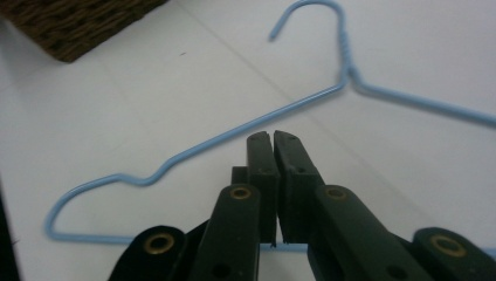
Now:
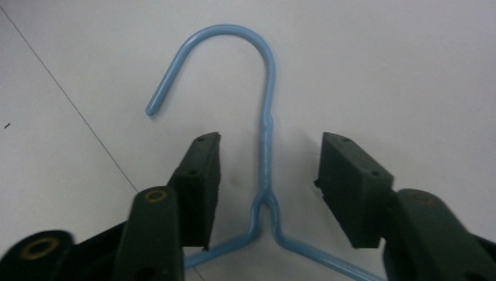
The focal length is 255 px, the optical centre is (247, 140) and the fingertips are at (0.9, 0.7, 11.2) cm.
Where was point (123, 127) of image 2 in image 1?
[254, 47]
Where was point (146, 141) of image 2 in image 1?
[269, 52]
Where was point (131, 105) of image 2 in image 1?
[258, 37]
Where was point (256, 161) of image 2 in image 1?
[338, 45]
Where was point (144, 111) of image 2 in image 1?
[266, 38]
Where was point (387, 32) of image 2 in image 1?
out of view
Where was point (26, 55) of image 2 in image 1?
[195, 24]
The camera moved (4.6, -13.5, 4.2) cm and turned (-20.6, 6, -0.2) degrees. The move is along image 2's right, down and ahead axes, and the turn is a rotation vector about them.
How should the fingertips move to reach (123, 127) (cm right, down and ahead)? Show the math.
Same point in image 1: (254, 47)
Lens distortion: small
With the camera's turn undone = (254, 47) rotated by (20.6, -6, 0.2) degrees = (226, -79)
Shift in y = -79 - 127 = -206 px
Pixels from centre = -79 - 140 = -219 px
Depth = (focal length · move down - pixels from centre · move ahead) / shift = (255 · (-13.5) - (-219) · 4.2) / (-206) = (-3442.5 - (-919.8)) / (-206) = -2522.7 / (-206) = 12.2 cm
Right of the camera = (x - centre x) · depth / focal length = (123 - 247) · 12.2 / 255 = -5.9 cm
Down from the camera = (y - centre y) · depth / focal length = (127 - 140) · 12.2 / 255 = -0.6 cm
Offset = (right, down, depth) - fingertips = (-5.9, -0.6, 12.2) - (0.9, 0.7, 11.2) = (-6.8, -1.3, 1.0) cm
Between the fingers? no
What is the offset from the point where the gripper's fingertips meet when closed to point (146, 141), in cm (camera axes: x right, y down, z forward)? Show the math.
Same point in image 1: (269, 52)
Lens distortion: small
With the camera's turn undone = (269, 52) rotated by (20.6, -6, 0.2) degrees = (244, -71)
Shift in y = -71 - 141 = -212 px
Pixels from centre = -71 - 140 = -211 px
Depth = (focal length · move down - pixels from centre · move ahead) / shift = (255 · (-13.5) - (-211) · 4.2) / (-212) = (-3442.5 - (-886.2)) / (-212) = -2556.3 / (-212) = 12.1 cm
Right of the camera = (x - centre x) · depth / focal length = (146 - 247) · 12.1 / 255 = -4.8 cm
Down from the camera = (y - centre y) · depth / focal length = (141 - 140) · 12.1 / 255 = 0.0 cm
Offset = (right, down, depth) - fingertips = (-4.8, 0.0, 12.1) - (0.9, 0.7, 11.2) = (-5.7, -0.7, 0.9) cm
Between the fingers? no
